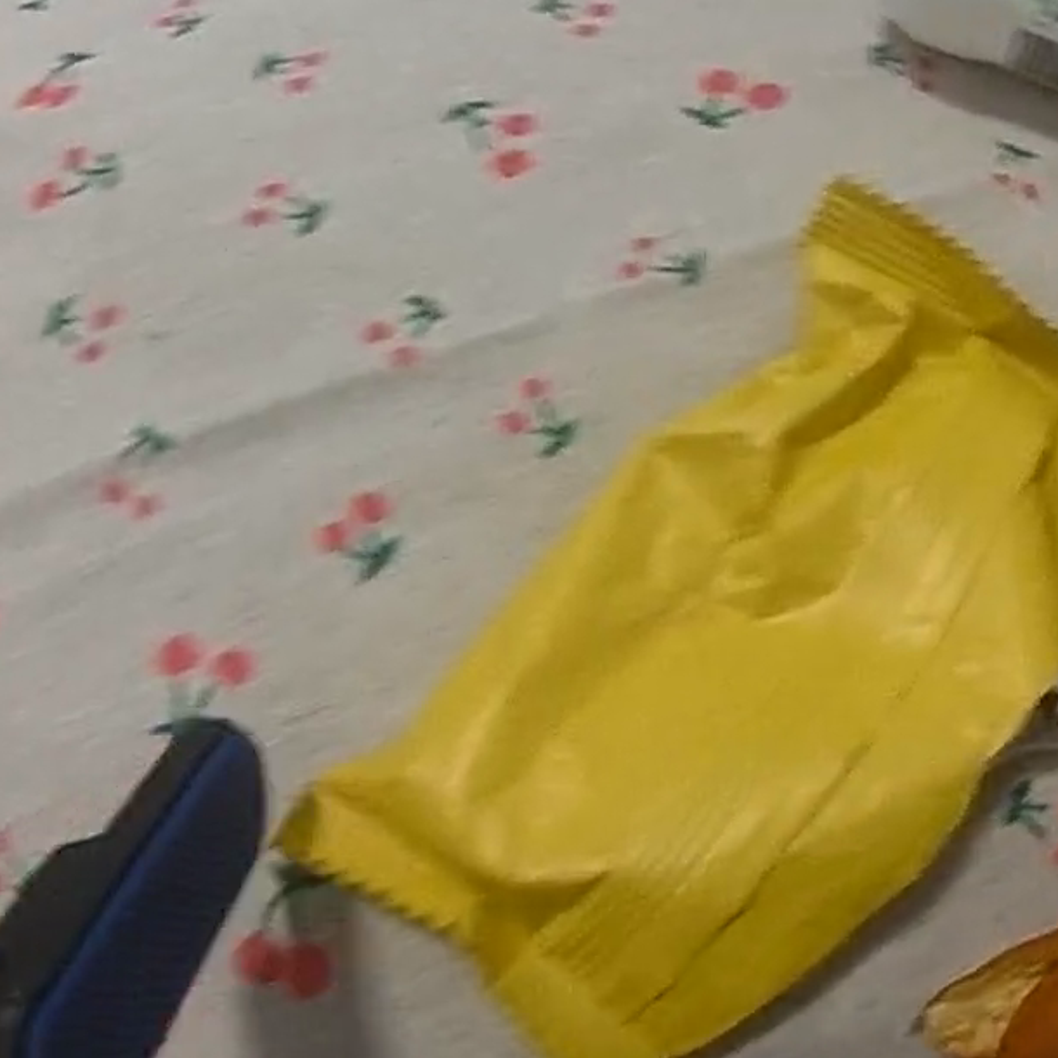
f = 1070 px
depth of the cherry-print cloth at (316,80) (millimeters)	175
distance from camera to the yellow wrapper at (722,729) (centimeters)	11.8
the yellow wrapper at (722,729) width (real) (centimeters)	5.8
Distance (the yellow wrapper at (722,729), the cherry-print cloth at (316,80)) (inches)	5.2
